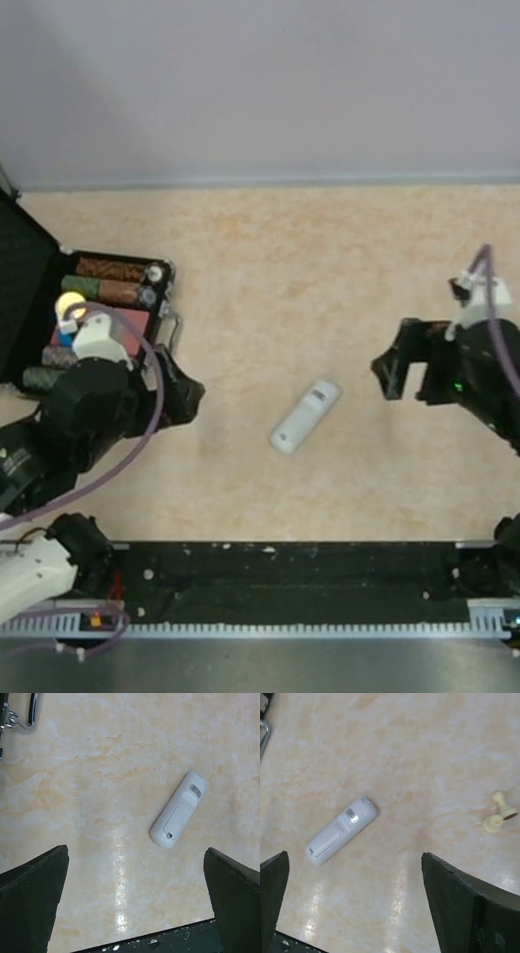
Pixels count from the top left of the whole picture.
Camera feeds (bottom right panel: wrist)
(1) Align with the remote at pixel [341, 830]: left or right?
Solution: Looks like left.
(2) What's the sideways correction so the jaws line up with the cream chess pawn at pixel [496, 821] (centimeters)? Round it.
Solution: Close to 19 centimeters to the right.
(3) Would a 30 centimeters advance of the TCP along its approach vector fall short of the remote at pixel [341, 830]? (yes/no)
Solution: No
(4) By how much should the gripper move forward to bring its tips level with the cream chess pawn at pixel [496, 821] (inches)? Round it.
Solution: About 5 inches.
